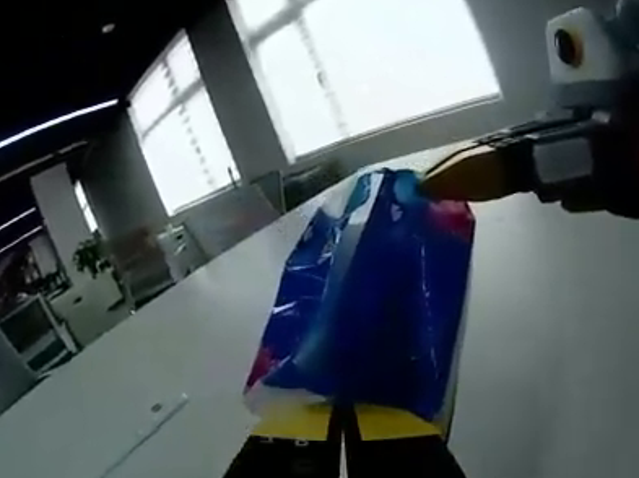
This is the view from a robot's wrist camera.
Query: Is the width of the blue bag above 20 cm?
Result: Nope
Query: What distance is the blue bag from the camera at?
Result: Approximately 12.4 cm
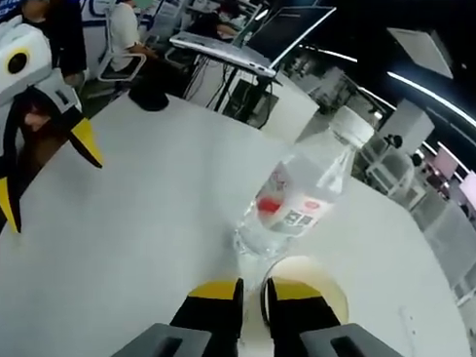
Query: Is the width of the bottle above 3 cm?
Result: Yep
Query: What distance is the bottle from the camera at?
Result: Approximately 14.8 cm
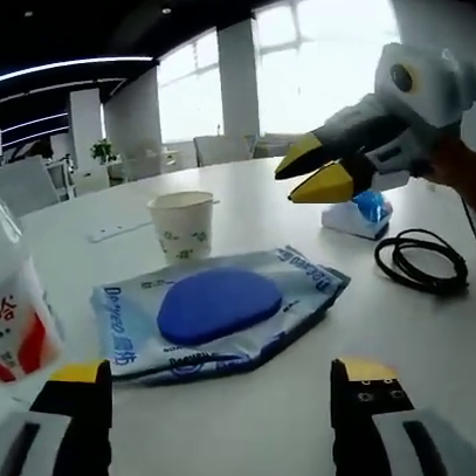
Query: Is the width of the paper cup above 4 cm?
Result: Yep
Query: What distance is the wipes pack at (129,304) from the camera at?
Result: Approximately 20.4 cm
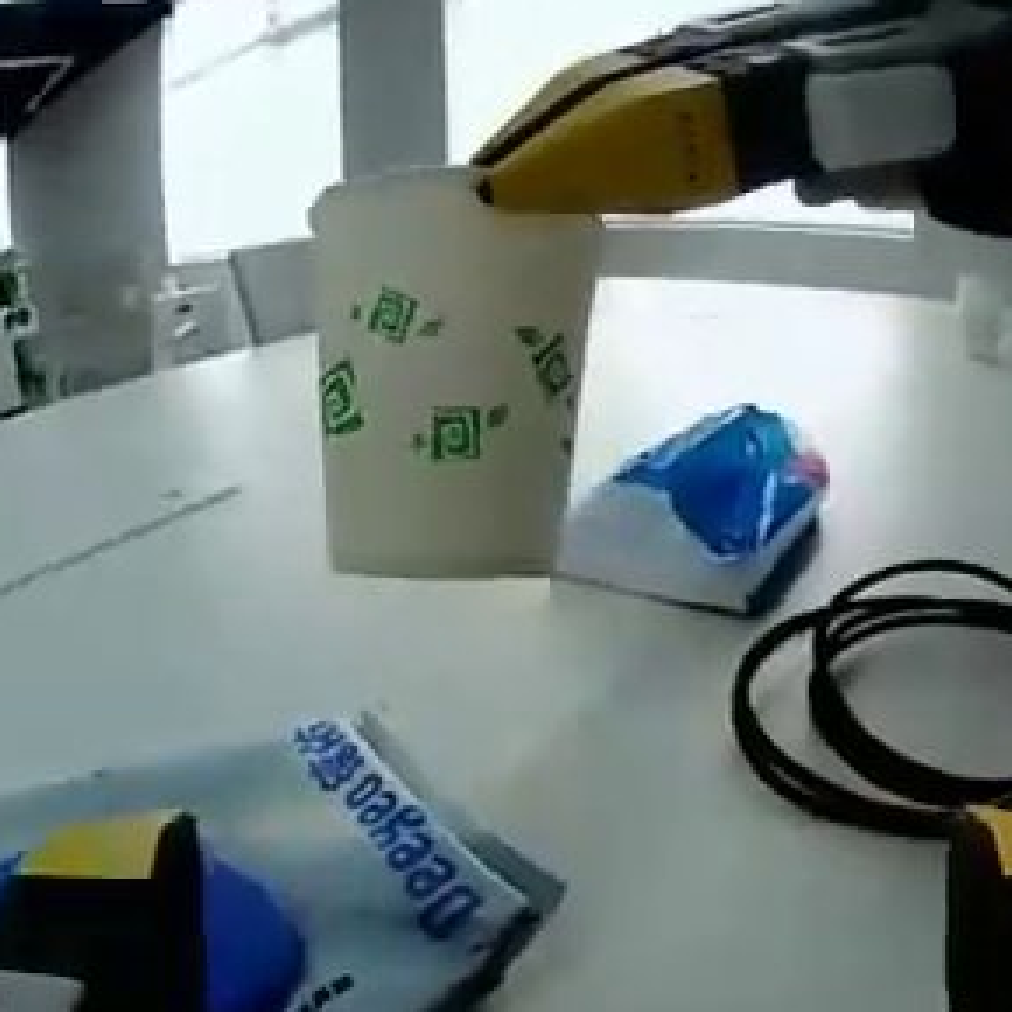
Query: What distance is the paper cup at (453,299) from the camera at?
Result: Approximately 14.1 cm
